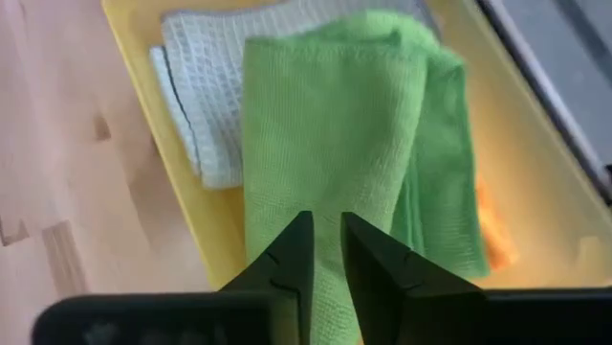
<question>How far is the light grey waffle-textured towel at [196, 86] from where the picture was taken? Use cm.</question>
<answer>~19.0 cm</answer>
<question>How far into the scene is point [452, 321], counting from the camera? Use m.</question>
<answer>~0.044 m</answer>
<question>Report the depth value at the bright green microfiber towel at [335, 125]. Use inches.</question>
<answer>~5.5 in</answer>
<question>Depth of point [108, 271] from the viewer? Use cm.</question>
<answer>~20.3 cm</answer>
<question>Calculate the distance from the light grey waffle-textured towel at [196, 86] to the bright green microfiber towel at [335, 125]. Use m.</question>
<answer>~0.100 m</answer>
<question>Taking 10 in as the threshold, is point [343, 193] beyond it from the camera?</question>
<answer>no</answer>
